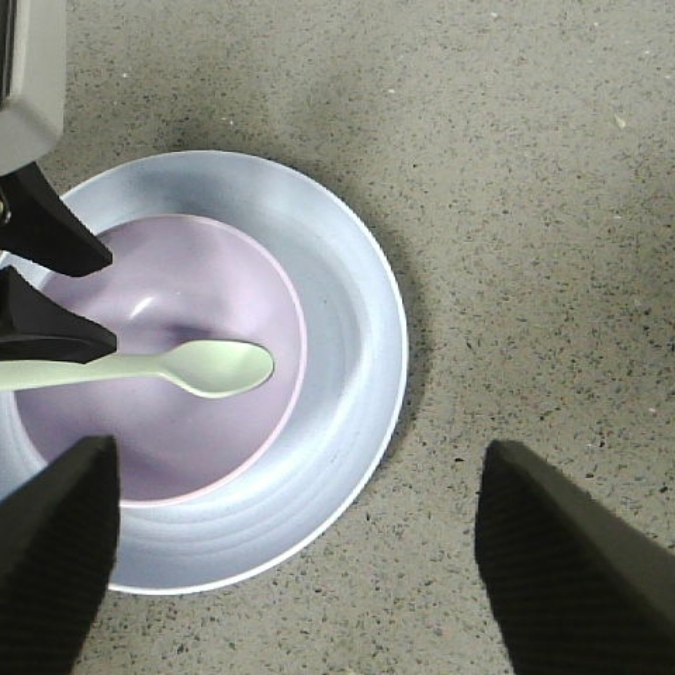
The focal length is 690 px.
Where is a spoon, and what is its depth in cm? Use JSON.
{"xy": [214, 369], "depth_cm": 33.3}
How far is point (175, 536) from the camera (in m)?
0.310
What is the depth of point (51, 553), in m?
0.090
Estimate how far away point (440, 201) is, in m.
0.376
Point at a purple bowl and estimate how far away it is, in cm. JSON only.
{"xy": [189, 277], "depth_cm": 35.2}
